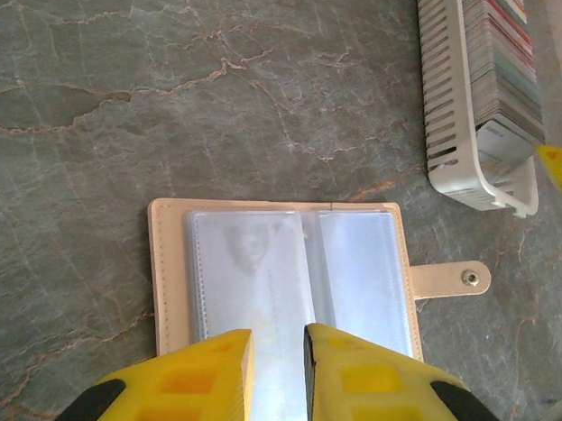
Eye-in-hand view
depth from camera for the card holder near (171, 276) 13.1 cm.
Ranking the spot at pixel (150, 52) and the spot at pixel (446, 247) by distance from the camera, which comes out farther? The spot at pixel (446, 247).
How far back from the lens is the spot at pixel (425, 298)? 24.0 cm.
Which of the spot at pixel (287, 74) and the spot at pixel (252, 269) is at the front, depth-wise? The spot at pixel (252, 269).
